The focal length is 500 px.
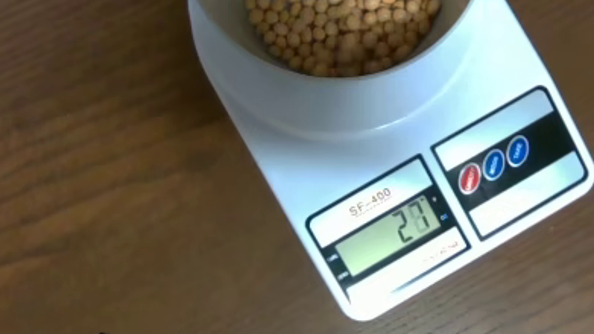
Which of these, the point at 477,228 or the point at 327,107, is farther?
the point at 477,228

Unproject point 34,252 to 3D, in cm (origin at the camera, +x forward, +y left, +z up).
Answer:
(28.1, 13.9, -4.7)

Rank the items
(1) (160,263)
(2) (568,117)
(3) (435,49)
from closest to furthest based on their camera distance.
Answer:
(3) (435,49)
(2) (568,117)
(1) (160,263)

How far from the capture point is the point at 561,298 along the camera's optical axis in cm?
25.0

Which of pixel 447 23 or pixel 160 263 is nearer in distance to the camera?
pixel 447 23

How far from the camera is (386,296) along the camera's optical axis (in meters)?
0.244

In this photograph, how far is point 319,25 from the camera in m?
0.229

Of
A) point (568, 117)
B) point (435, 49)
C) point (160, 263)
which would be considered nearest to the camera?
point (435, 49)

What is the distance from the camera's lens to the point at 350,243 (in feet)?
0.805

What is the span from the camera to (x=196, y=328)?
0.268 metres

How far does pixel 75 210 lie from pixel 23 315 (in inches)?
2.43

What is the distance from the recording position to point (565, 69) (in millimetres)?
263

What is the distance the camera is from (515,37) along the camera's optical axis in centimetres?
24.5

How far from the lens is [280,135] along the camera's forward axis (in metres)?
0.250

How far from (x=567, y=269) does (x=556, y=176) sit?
54mm

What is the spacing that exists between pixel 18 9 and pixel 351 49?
0.193m

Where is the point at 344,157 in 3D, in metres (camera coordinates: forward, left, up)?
(0.246, -0.024, 0.005)

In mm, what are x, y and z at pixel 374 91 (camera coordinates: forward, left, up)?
(214, -34, 33)

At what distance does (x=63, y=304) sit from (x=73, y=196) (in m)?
0.058

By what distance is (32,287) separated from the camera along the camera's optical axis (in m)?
0.279

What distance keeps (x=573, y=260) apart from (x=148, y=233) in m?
0.232

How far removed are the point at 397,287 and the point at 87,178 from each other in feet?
0.577

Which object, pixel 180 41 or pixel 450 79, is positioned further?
pixel 180 41
